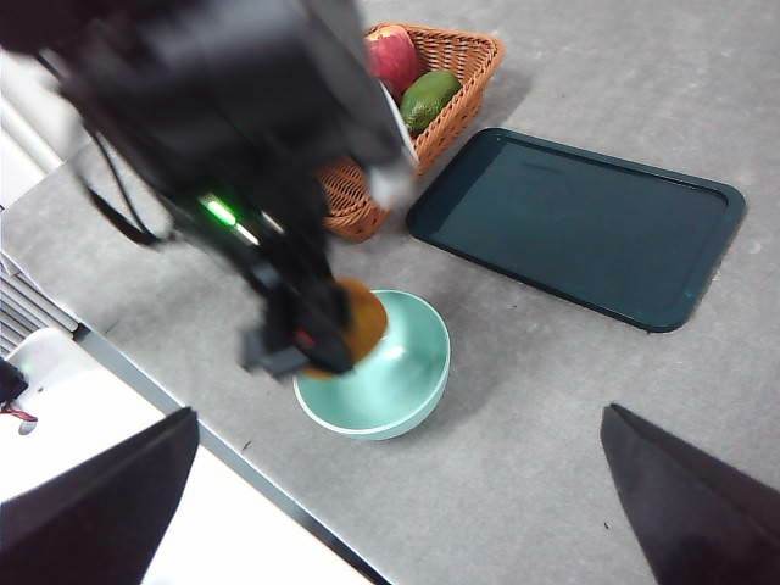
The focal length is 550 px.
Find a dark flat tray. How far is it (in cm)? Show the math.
Location: (579, 224)
Opposite edges: (447, 166), (717, 269)
Span in pixels = √((717 - 447)² + (269 - 166)²) = 289 px
Real span ≈ 26.9 cm
Depth = focal length · real span / span in pixels = 550 · 26.9 / 289 = 51.2 cm
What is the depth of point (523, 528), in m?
0.362
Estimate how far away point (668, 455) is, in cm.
9.7
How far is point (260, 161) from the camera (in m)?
0.216
